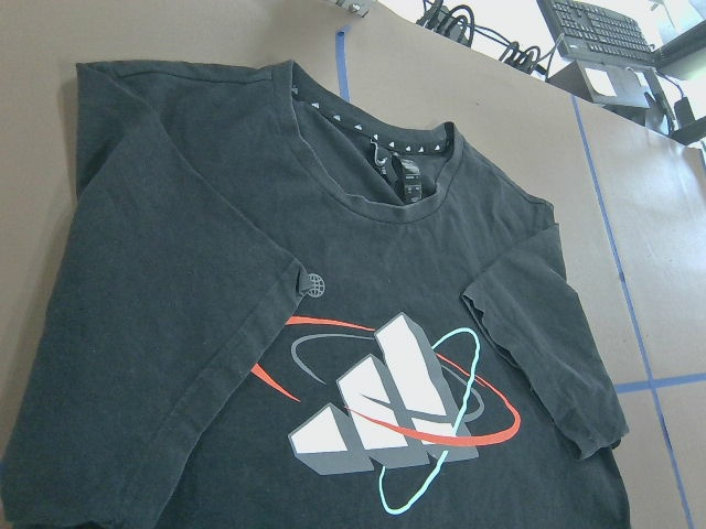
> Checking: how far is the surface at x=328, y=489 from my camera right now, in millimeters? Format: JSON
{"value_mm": 330}
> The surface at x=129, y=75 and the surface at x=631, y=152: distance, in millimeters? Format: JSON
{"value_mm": 723}
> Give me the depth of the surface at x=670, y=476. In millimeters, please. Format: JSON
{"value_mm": 563}
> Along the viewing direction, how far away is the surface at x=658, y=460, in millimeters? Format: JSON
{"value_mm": 559}
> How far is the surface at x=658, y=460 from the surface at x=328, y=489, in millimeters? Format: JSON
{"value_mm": 423}
